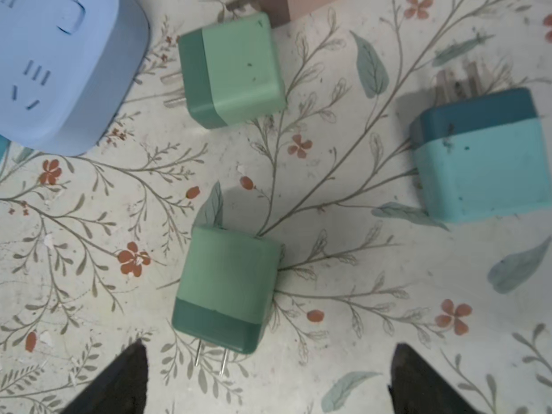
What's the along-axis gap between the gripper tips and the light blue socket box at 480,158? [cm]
around 4.6 cm
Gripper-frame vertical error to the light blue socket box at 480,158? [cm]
up: 4.5 cm
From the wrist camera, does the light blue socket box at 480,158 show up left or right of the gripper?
right
